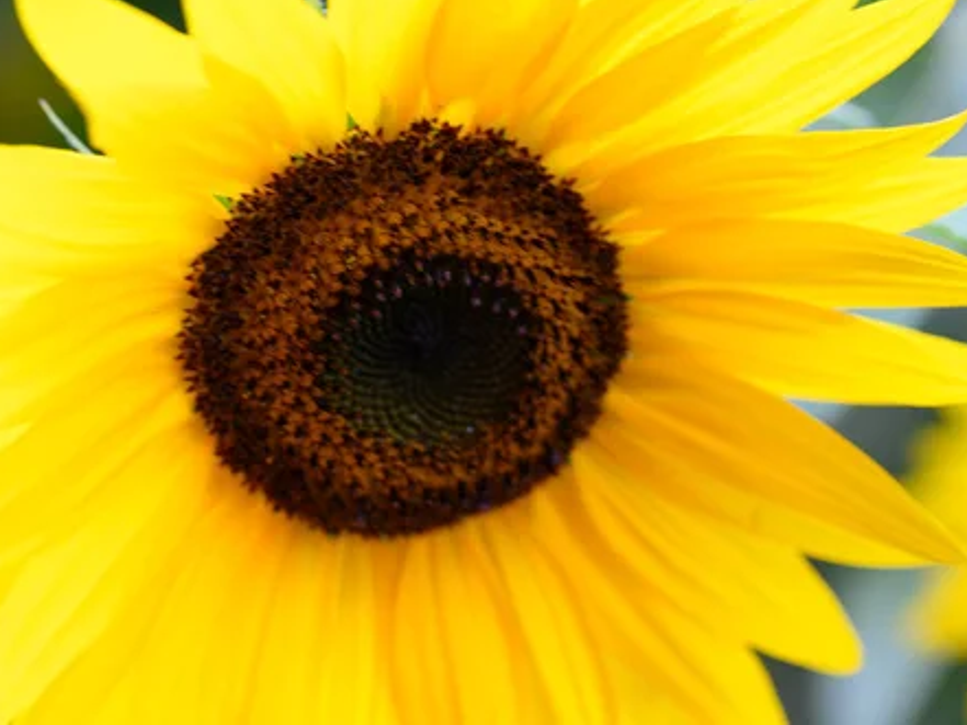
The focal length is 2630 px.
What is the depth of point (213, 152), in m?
0.36
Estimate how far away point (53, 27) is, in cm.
32.4
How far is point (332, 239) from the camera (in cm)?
38.5
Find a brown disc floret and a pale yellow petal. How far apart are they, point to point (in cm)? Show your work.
Brown disc floret: pixel (404, 329), depth ≈ 40.7 cm
Pale yellow petal: pixel (38, 204), depth ≈ 34.4 cm
Offset in the image plane ≈ 5.2 cm
Depth offset = 40.7 - 34.4 = 6.3 cm
Total distance = √(offset in the image plane² + depth offset²) = √(5.2² + 6.3²) = 8.2 cm
